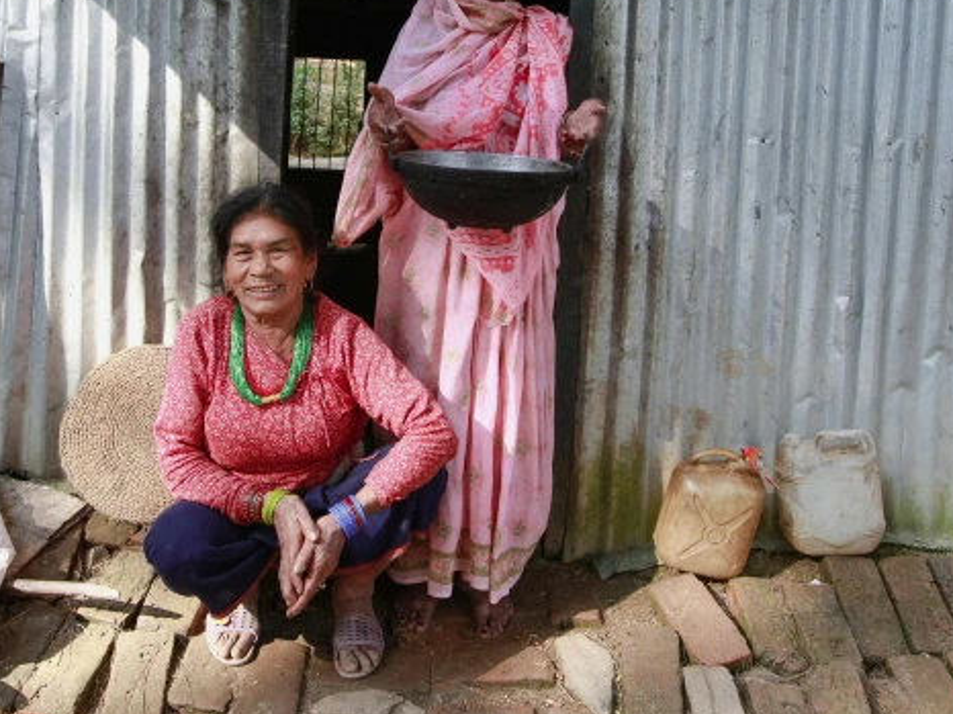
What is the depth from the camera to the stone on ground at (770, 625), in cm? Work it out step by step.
Edges: (746, 576), (783, 671)
Real size across the line of sight ~ 31.5 cm
Size in the image = sqrt((783 - 746)**2 + (671 - 576)**2) = 102 px
Focal length ~ 970 px
Depth = focal length * real size / size in the image = 970 * 31.5 / 102 = 299.6 cm
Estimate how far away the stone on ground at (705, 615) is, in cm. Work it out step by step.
Edges: (666, 575), (729, 667)
Real size across the line of sight ~ 34.7 cm
Size in the image = sqrt((729 - 666)**2 + (667 - 575)**2) = 112 px
Depth = focal length * real size / size in the image = 970 * 34.7 / 112 = 300.5 cm
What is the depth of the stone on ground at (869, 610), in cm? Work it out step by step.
Edges: (842, 557), (889, 658)
Real size across the line of sight ~ 35.2 cm
Size in the image = sqrt((889 - 842)**2 + (658 - 557)**2) = 111 px
Depth = focal length * real size / size in the image = 970 * 35.2 / 111 = 307.6 cm
